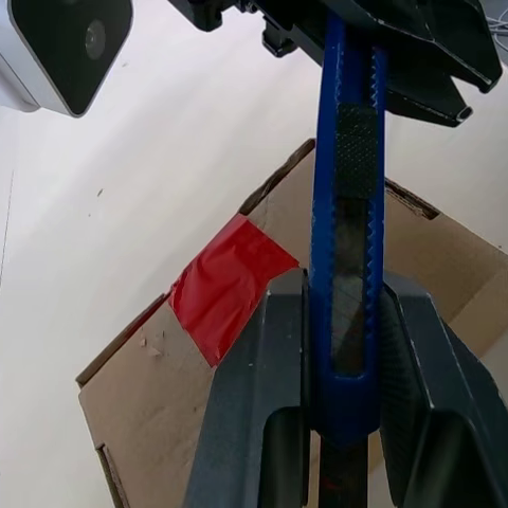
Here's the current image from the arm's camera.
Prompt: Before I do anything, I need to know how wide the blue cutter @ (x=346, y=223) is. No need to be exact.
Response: 15 millimetres.

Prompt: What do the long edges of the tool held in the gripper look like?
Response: They have rows of small, tooth-like notches running along them.

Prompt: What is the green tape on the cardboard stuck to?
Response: The tape on the cardboard is red, not green.

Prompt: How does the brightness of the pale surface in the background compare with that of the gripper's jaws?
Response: The pale surface is brightly lit, while the gripper's jaws look very dark.

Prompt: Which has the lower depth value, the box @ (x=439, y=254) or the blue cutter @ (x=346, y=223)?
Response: The blue cutter.

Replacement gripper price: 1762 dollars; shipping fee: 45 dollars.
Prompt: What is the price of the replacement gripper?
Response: 1762 dollars

